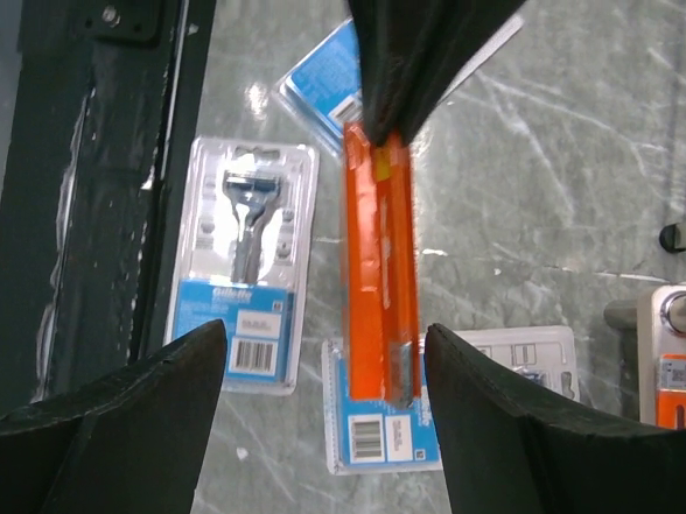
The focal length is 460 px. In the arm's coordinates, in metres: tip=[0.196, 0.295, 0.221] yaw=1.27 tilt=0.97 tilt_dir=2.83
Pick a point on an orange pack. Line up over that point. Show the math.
Orange pack: at (379, 274)
Where the gripper would land: (330, 327)
Error right in the picture ≈ 0.019 m
Error up in the picture ≈ 0.020 m
Picture right, in the arm's axes = (cos(yaw), sin(yaw)) = (cos(1.27), sin(1.27)) = (0.296, 0.955)
Picture up, in the arm's axes = (-sin(yaw), cos(yaw)) = (-0.955, 0.296)
Move = error right * picture right + error up * picture up = 0.019 * (0.296, 0.955) + 0.020 * (-0.955, 0.296) = (-0.013, 0.024) m
Target = tip + move = (0.196, 0.295) + (-0.013, 0.024) = (0.183, 0.319) m
Length of the move = sqrt((-0.013)^2 + 0.024^2) = 0.027 m
Lined up to begin with (within 0.02 m)? 0.027 >= 0.02, so no
